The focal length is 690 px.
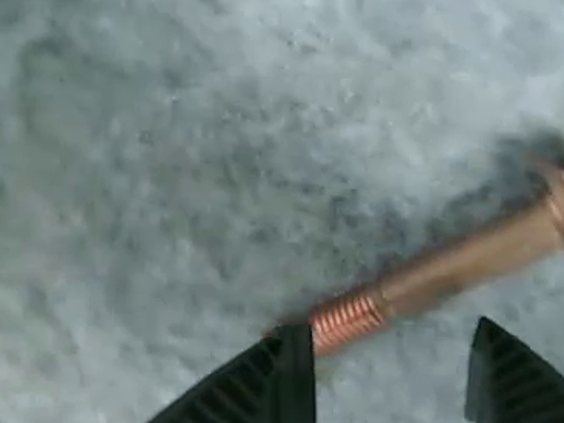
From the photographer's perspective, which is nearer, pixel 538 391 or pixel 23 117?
pixel 538 391

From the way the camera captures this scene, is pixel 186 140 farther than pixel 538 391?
Yes

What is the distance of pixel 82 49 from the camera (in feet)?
0.437

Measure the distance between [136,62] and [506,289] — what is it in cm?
8.4

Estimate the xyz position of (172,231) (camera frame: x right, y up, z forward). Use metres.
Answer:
(-0.022, -0.004, 0.143)

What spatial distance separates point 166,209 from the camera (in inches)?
5.57

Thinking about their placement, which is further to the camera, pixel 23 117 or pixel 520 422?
pixel 23 117

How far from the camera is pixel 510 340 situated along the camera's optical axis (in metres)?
0.120

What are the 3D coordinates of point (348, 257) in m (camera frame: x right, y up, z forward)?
(0.013, -0.009, 0.139)

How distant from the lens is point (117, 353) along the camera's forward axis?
0.155m

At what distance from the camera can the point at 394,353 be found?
14.4 centimetres

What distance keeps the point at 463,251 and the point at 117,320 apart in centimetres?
7.5

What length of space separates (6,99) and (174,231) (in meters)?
0.040

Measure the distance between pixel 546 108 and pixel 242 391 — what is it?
73 mm

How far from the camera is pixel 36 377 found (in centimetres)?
16.1

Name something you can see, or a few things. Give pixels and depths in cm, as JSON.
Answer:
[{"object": "copper bolt", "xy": [458, 263], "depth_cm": 12.5}]

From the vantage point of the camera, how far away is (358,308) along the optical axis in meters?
0.133

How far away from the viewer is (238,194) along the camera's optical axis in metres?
0.138
